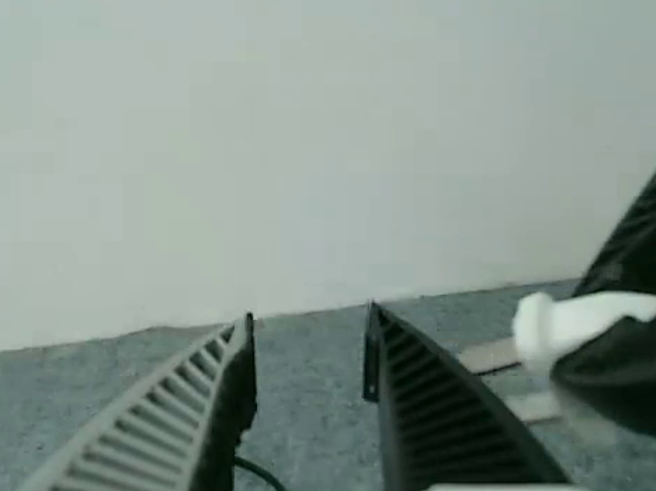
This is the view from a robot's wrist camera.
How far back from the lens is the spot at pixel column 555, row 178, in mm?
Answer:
521
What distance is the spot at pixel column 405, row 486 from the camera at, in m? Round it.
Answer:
0.09
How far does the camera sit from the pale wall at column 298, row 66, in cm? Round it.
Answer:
46
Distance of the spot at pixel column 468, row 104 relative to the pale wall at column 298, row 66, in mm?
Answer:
134
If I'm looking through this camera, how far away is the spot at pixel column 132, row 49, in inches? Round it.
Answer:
17
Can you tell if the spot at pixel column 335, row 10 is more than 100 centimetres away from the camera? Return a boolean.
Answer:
False
